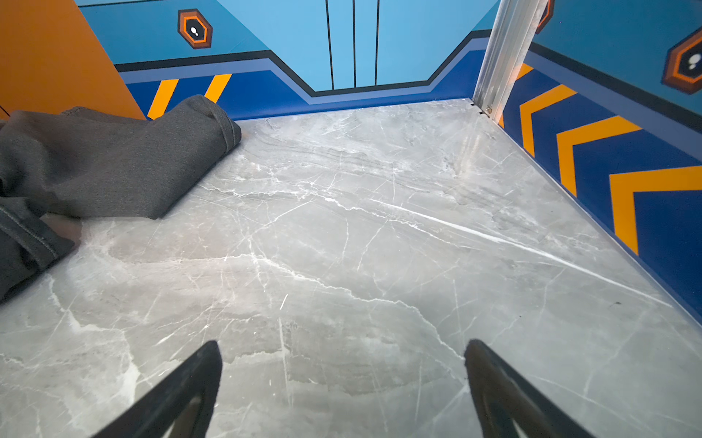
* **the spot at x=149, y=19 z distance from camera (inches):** 13.1
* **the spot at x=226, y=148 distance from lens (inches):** 12.4
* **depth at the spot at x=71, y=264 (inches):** 8.8
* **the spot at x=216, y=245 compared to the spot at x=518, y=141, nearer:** spot at x=216, y=245
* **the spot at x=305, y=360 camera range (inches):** 6.4
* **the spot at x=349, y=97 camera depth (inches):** 16.9
